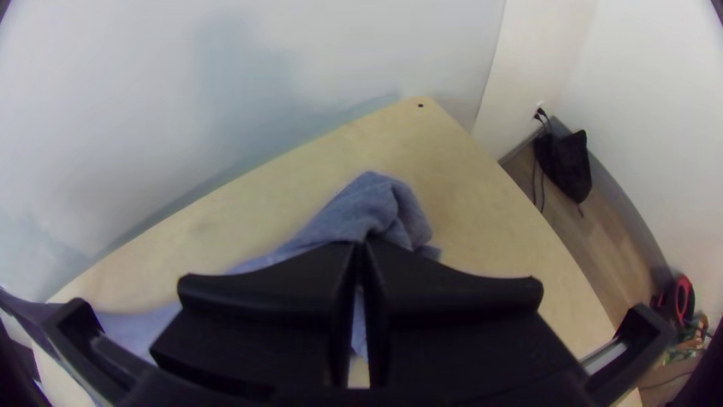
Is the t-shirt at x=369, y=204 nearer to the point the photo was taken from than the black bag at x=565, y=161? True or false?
true
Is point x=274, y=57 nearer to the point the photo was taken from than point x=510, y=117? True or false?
true
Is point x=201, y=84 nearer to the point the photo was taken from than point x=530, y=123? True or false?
true
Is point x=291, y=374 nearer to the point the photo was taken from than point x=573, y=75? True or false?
true
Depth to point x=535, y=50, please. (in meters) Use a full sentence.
The distance from the camera to point x=535, y=50 comes out to 0.564 m.
